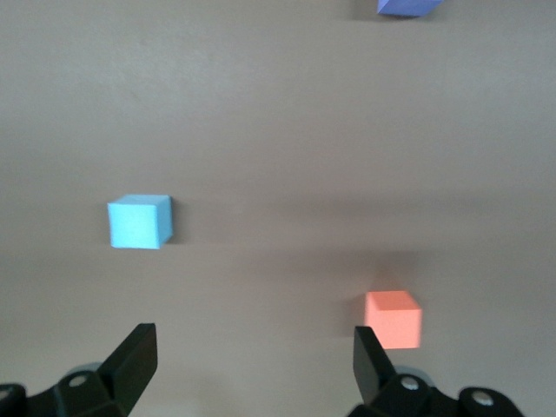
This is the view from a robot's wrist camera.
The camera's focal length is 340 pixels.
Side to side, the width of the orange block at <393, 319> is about 8.8 cm.
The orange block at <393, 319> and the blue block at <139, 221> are 37.3 cm apart.
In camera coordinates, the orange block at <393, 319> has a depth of 47.7 cm.
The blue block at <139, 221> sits 43.2 cm from the camera.
